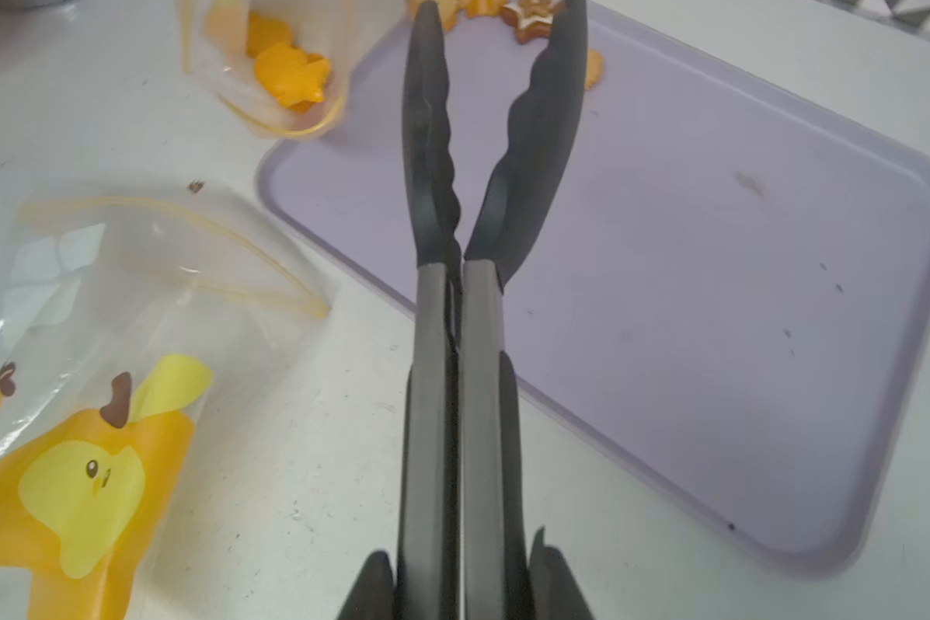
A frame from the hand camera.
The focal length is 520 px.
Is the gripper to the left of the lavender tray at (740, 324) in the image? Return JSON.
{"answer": true}
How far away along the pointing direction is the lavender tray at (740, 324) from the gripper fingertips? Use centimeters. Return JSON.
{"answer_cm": 19.6}
